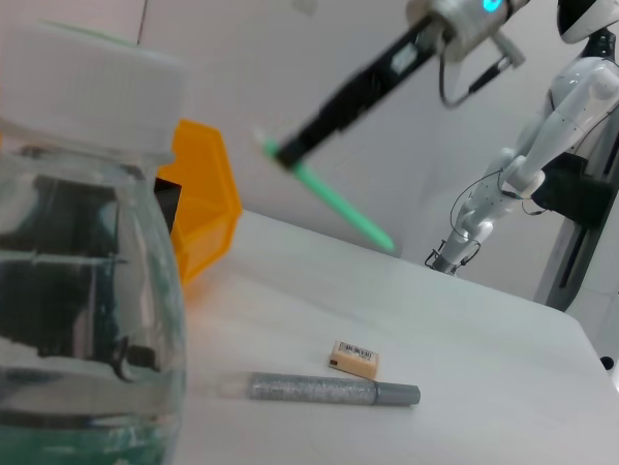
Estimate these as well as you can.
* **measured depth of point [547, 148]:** 1769 millimeters.
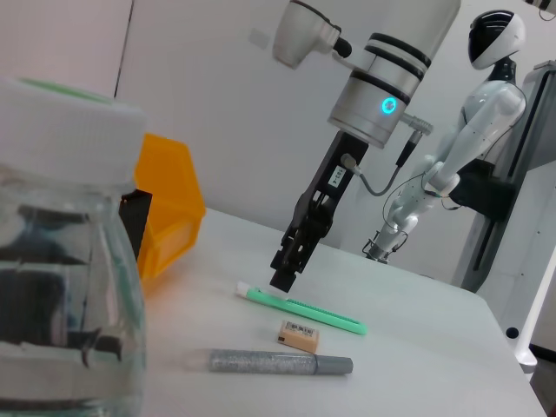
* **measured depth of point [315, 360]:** 393 millimeters.
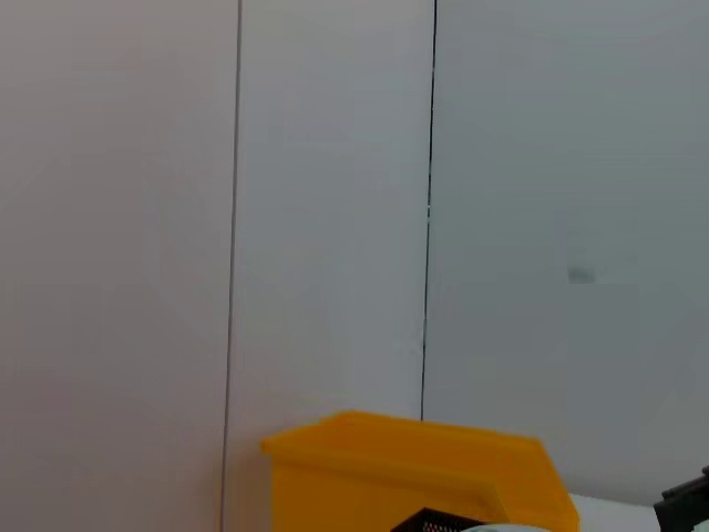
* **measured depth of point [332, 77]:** 692 millimeters.
